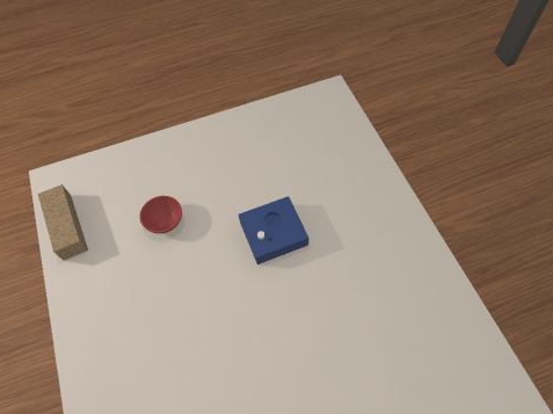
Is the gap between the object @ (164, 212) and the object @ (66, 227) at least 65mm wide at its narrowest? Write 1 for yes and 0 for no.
1
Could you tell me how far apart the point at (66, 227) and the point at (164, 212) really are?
222mm
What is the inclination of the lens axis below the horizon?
60 degrees
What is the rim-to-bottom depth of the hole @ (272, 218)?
10mm
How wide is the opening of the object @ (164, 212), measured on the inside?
93mm
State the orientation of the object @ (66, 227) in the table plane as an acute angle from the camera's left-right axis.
64 degrees
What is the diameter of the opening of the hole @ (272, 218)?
37mm
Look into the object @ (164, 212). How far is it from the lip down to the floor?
35mm
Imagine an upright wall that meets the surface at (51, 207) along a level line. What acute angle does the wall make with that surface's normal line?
0 degrees
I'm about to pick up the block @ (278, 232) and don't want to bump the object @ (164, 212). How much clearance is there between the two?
135mm
